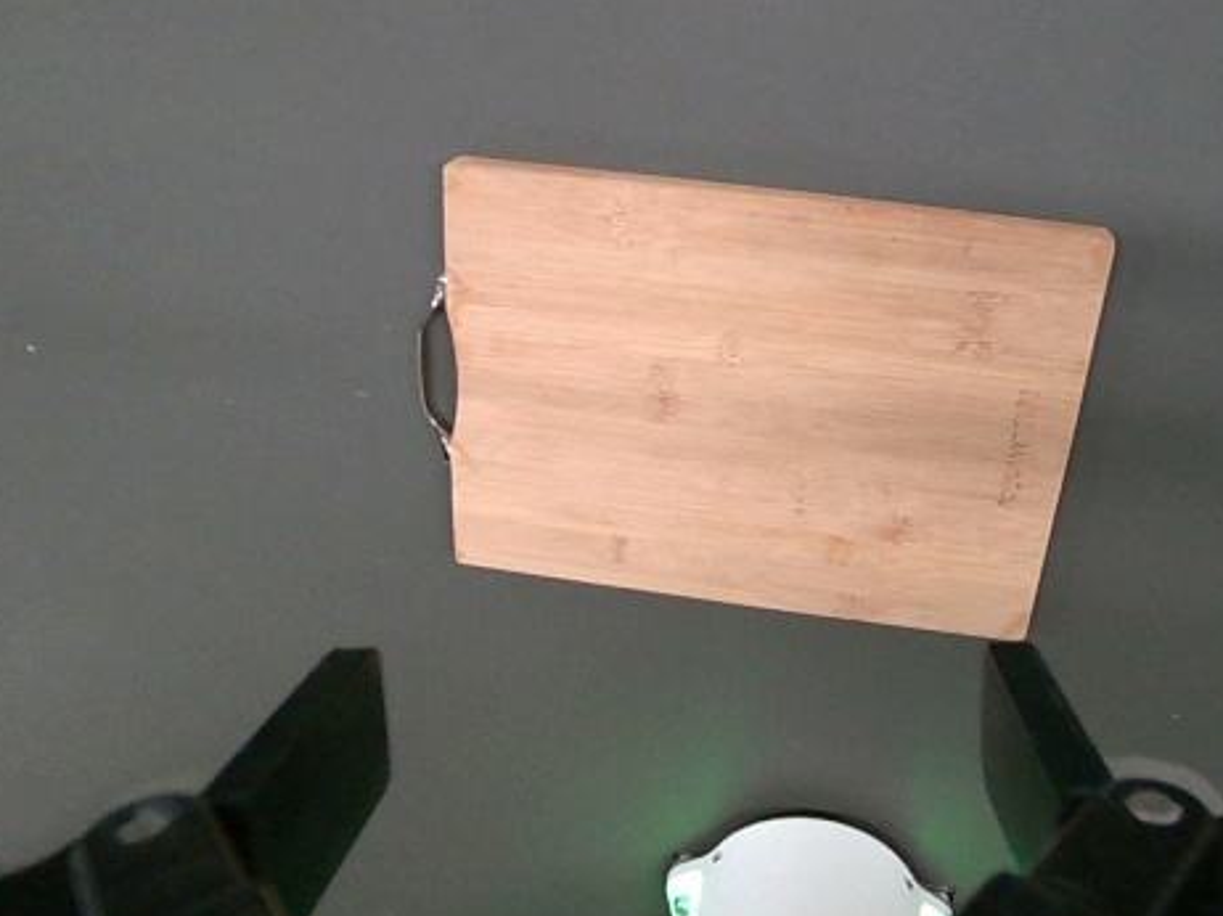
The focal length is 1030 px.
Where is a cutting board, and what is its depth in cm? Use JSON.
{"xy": [763, 398], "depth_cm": 53.6}
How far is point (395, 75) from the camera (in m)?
0.506
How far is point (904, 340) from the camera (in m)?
0.516
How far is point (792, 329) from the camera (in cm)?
52.0
